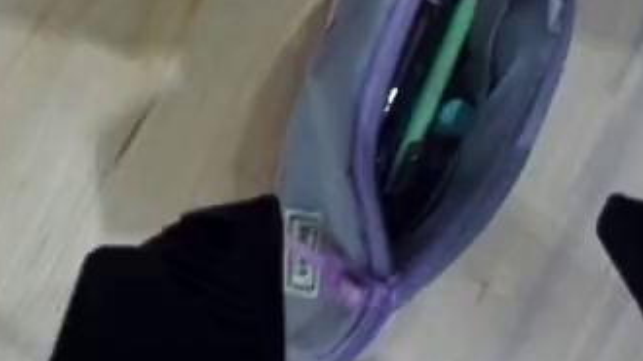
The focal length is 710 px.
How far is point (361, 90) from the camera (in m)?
0.29
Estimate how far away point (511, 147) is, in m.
0.30
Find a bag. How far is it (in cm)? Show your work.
Position in the image: (361, 264)
Edge pixels: (295, 113), (507, 191)
Size in the image = √((507 − 295)² + (191 − 113)²) = 226 px
Physical size ≈ 10.1 cm
Depth = focal length × physical size / size in the image = 710 × 10.1 / 226 = 31.7 cm
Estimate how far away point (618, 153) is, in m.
0.41
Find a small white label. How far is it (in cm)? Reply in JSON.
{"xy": [301, 223], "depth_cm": 32.8}
